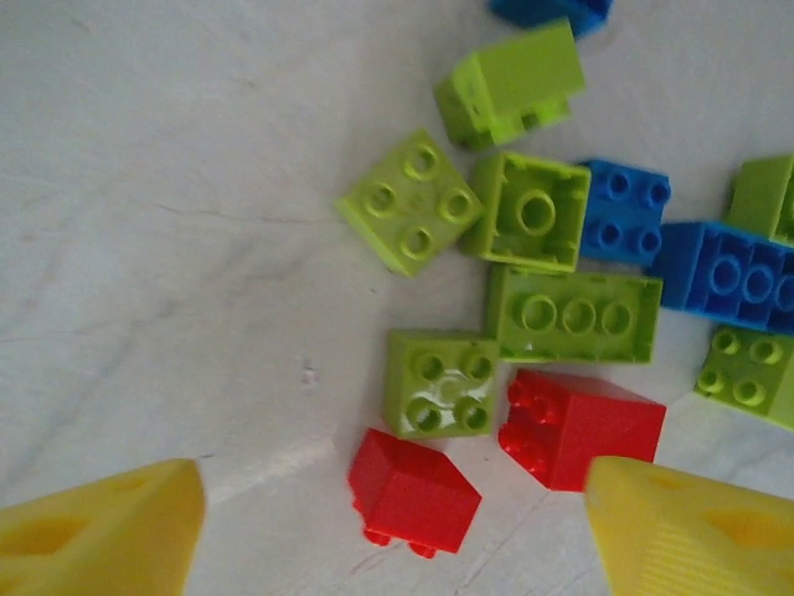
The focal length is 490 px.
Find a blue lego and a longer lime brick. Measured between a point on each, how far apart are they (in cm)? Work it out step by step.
Blue lego: at (627, 201), depth: about 15.9 cm
Longer lime brick: at (547, 317), depth: about 16.7 cm
Offset in the image plane: about 4.5 cm
Depth offset = 16.7 - 15.9 = 0.8 cm
Total distance = sqrt(offset in the image plane^2 + depth offset^2) = sqrt(4.5^2 + 0.8^2) = 4.6 cm
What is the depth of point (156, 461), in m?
0.149
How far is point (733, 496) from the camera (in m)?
0.072
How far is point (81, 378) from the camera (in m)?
0.141
